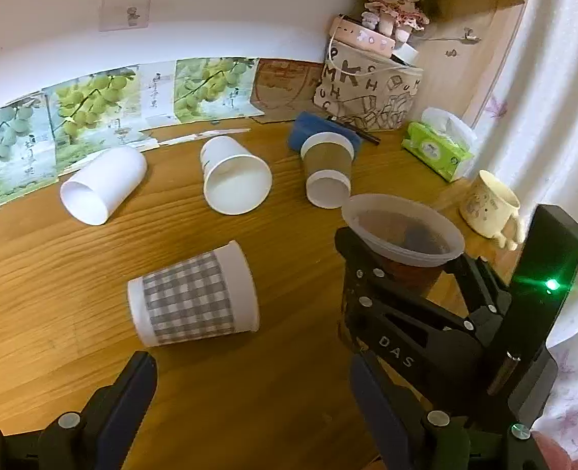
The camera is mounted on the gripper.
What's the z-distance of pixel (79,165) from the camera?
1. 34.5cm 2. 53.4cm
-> 1
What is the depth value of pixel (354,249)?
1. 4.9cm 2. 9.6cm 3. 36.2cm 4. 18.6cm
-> 4
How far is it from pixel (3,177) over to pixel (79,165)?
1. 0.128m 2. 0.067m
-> 1
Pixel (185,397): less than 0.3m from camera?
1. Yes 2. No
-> 1
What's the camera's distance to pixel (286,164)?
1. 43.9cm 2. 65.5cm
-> 1
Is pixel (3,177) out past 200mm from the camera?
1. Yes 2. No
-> 1
